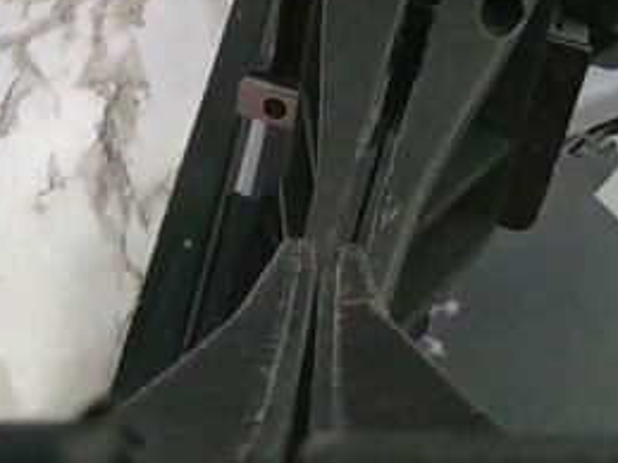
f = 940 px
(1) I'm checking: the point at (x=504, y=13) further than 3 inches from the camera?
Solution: Yep.
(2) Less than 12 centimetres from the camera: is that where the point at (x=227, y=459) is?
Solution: Yep.
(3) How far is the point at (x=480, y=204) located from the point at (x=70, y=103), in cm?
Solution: 34
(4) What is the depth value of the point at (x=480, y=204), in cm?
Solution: 21
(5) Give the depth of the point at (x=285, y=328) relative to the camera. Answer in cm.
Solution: 11
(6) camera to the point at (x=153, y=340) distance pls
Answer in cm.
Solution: 46
